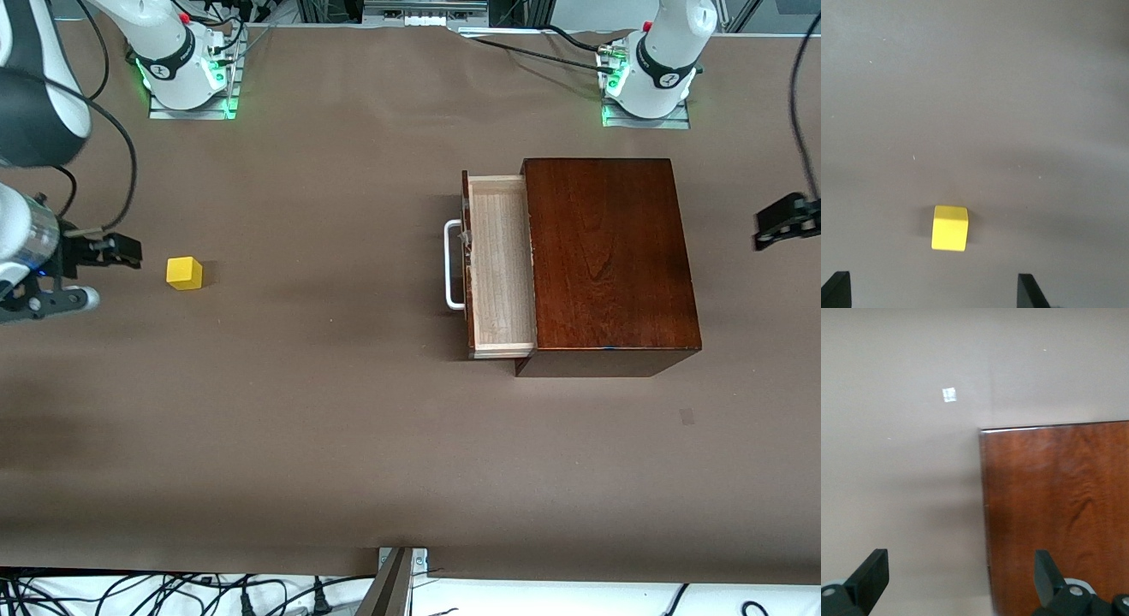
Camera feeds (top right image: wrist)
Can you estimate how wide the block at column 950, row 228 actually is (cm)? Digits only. 4.9
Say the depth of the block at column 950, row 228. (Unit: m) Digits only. 0.397
